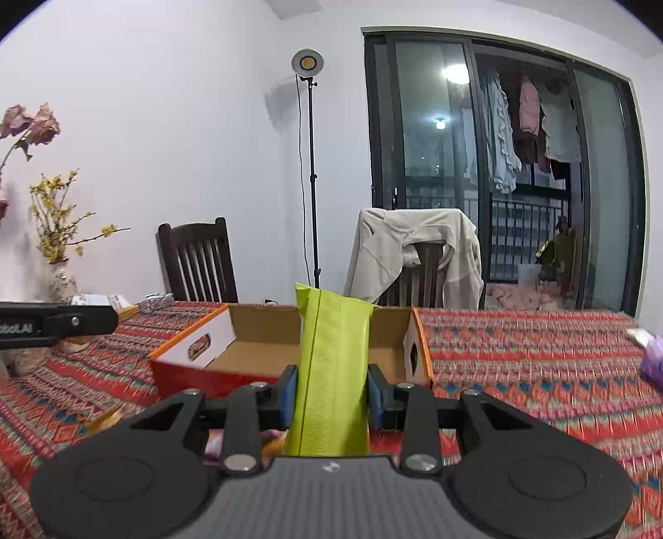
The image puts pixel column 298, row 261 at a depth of two hundred one centimetres.
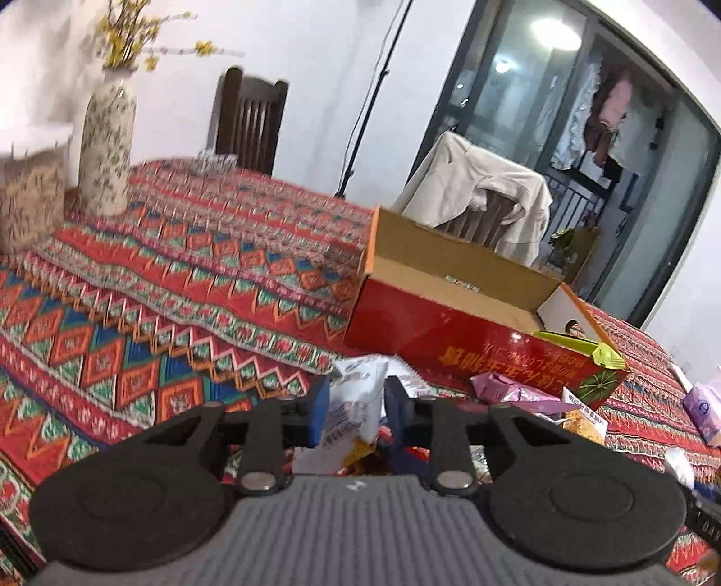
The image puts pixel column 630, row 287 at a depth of two hundred seven centimetres.
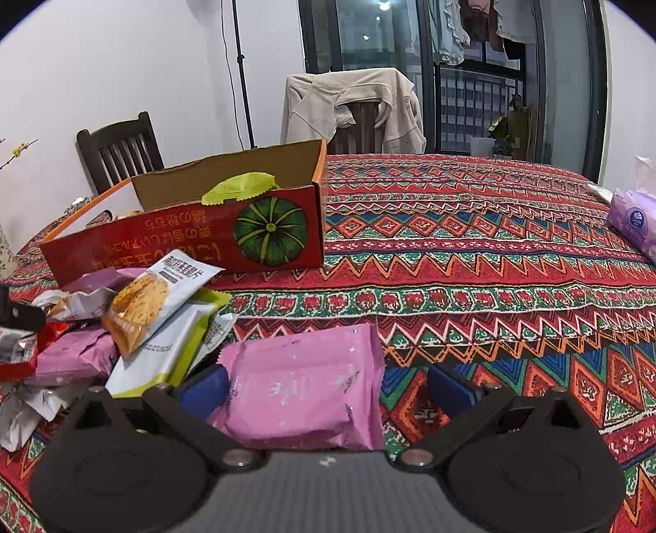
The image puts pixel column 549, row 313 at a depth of eighteen centimetres.
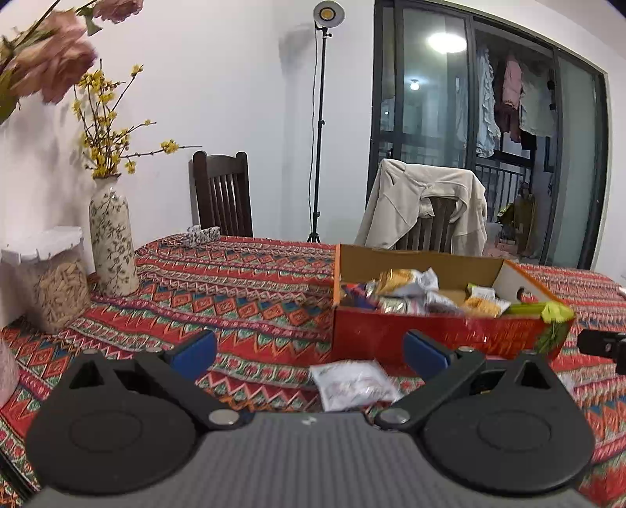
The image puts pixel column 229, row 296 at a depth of forty-three centimetres.
